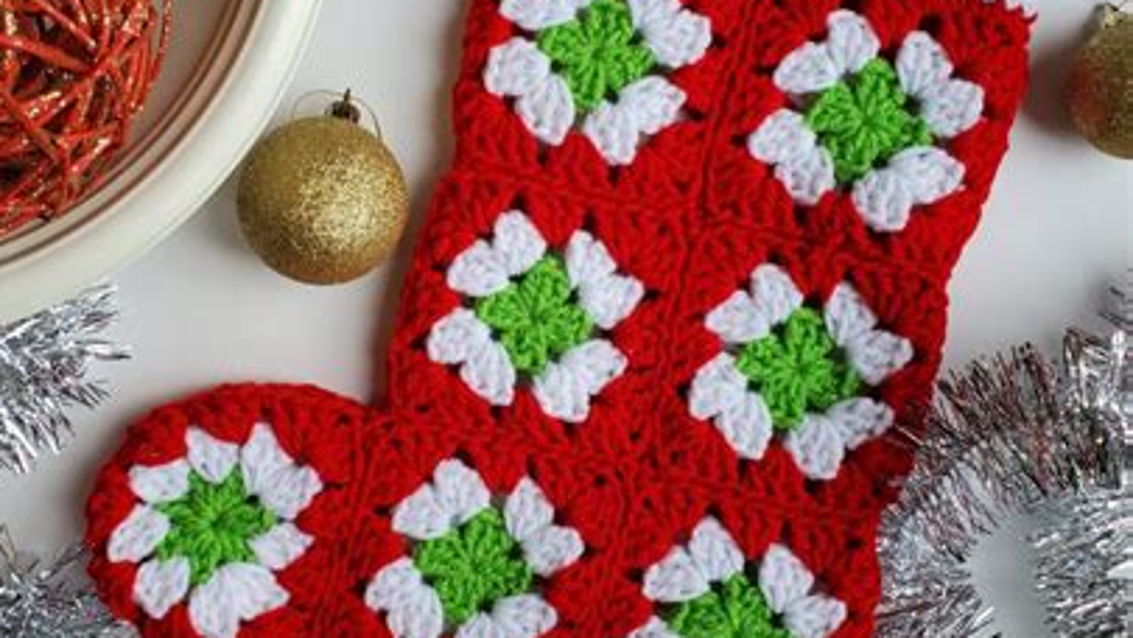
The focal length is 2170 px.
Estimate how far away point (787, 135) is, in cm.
78.1
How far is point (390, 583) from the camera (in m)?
0.78
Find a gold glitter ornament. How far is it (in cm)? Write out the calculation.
Position in the image: (323, 197)
Edges: (309, 281), (345, 93)
Size in the image = √((345 − 309)² + (281 − 93)²) = 191 px
Physical size ≈ 6.6 cm
Distance from the camera = focal length × physical size ÷ size in the image = 2170 × 6.6 ÷ 191 = 75.0 cm
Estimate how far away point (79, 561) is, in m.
0.79
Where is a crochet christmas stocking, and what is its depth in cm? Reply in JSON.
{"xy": [636, 286], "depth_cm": 78.4}
